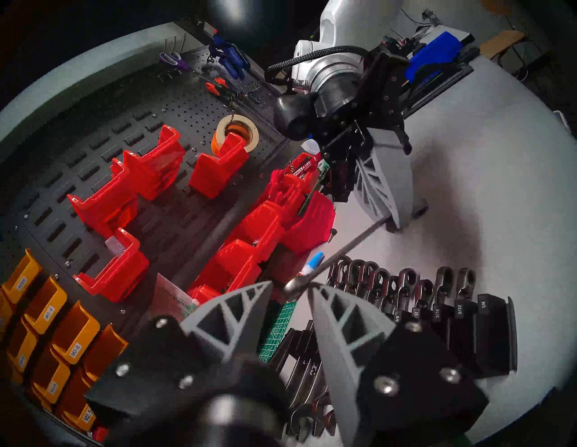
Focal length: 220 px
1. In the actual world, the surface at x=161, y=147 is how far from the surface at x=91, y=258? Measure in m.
0.272 m.
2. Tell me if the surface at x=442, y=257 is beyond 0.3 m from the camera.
No.
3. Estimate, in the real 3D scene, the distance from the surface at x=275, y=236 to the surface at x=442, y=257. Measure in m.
0.292 m.
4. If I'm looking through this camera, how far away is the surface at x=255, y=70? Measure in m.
0.864 m.
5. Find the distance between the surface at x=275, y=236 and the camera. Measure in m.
0.440 m.
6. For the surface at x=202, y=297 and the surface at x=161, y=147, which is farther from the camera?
The surface at x=161, y=147.
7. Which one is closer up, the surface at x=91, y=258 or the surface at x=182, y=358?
The surface at x=182, y=358.
